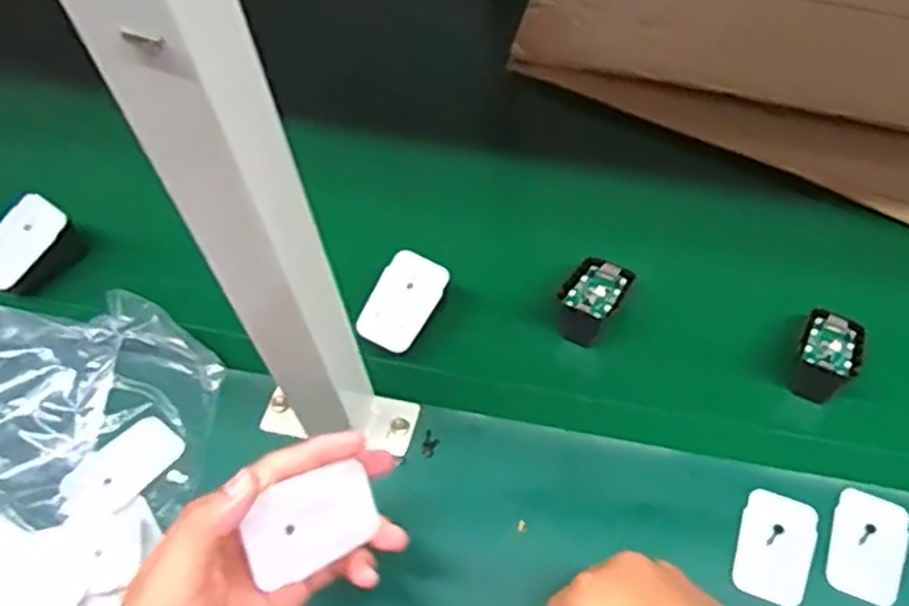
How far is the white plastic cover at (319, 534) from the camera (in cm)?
35.6
